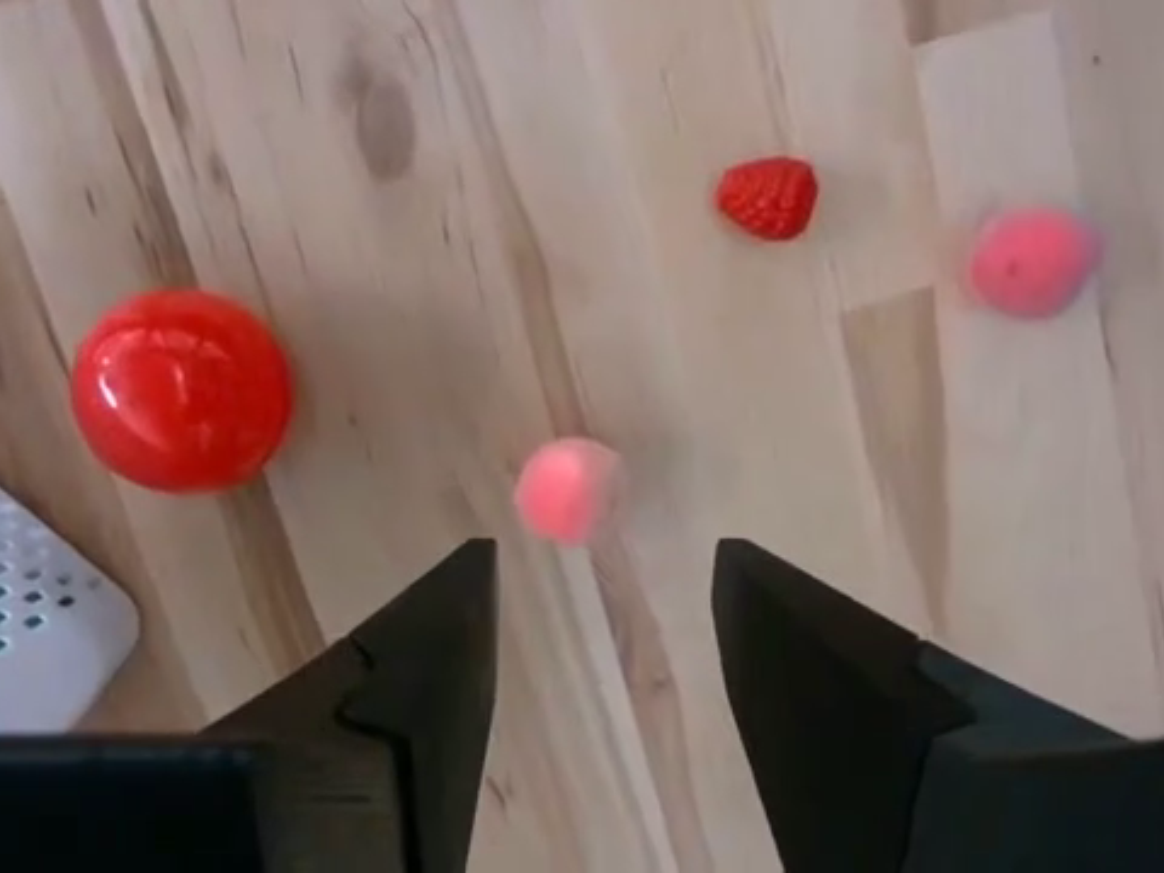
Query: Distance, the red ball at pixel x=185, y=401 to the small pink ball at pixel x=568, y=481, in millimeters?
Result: 102 mm
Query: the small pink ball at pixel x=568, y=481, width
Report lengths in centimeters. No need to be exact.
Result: 3 cm
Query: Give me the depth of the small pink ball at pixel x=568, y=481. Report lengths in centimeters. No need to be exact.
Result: 22 cm
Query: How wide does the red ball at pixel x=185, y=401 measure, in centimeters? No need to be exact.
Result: 5 cm
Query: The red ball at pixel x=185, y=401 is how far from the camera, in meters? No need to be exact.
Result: 0.20 m
